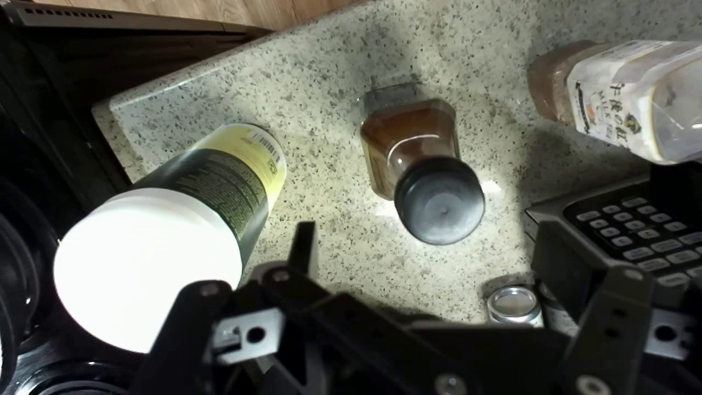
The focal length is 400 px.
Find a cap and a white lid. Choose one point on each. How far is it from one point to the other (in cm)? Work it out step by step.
Cap: pixel (440, 199), depth ≈ 19.0 cm
White lid: pixel (152, 244), depth ≈ 19.3 cm
Offset across the image ≈ 13.9 cm
Depth offset = 19.3 - 19.0 = 0.3 cm
Total distance = sqrt(offset across the image^2 + depth offset^2) = sqrt(13.9^2 + 0.3^2) = 13.9 cm
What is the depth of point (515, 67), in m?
0.365
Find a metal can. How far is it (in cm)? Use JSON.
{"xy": [513, 300], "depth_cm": 43.0}
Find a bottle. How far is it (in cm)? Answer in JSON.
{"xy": [620, 91], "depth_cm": 23.7}
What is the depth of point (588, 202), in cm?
35.4
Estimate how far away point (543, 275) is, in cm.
15.5
